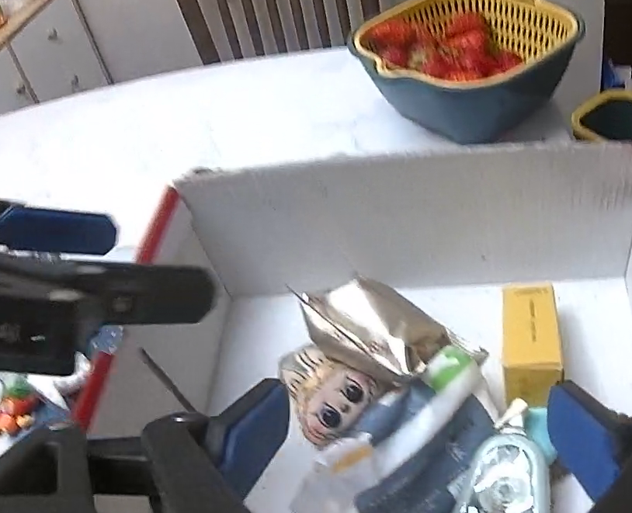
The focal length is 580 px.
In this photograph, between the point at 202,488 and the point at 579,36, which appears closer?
the point at 202,488

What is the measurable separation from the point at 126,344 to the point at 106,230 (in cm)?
6.7

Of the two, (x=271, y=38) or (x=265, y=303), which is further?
(x=271, y=38)

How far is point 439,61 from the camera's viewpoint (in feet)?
1.463

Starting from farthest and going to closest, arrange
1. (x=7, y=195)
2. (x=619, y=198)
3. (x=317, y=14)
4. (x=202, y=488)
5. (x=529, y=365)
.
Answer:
(x=317, y=14) > (x=7, y=195) > (x=619, y=198) > (x=529, y=365) > (x=202, y=488)

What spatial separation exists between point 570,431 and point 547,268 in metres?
0.250

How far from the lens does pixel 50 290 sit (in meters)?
0.133

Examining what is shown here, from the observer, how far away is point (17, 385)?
0.394 meters

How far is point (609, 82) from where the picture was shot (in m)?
1.372

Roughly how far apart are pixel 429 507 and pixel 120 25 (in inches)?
56.71

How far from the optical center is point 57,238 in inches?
9.36

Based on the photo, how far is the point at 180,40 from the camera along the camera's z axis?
4.527 feet

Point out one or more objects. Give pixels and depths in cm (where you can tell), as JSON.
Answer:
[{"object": "silver foil pouch", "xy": [369, 324], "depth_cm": 29.5}, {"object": "blue-grey packet", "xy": [419, 480], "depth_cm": 25.0}, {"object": "small yellow carton", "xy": [532, 340], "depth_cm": 27.8}, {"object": "clear plastic dispenser", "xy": [505, 495]}]

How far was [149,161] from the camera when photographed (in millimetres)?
575

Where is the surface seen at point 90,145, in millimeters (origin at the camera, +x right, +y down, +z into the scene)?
(-270, -128, 639)

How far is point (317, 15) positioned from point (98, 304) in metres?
1.216

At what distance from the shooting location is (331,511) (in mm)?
238

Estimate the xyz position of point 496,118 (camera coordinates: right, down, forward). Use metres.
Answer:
(0.139, -0.109, 0.428)
